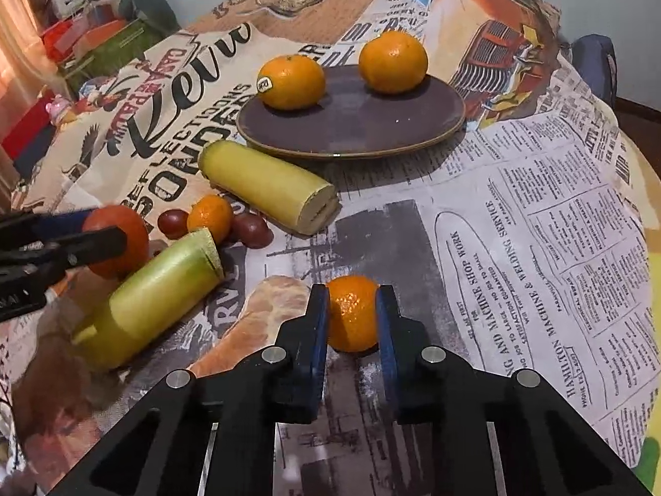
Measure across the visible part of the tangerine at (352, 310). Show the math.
Actual span ≈ 3.7 cm
Edges: (352, 274), (352, 353)
Span in pixels = 353 - 274 = 79 px
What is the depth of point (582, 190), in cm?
18.5
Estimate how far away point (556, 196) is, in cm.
18.8
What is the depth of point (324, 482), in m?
0.108
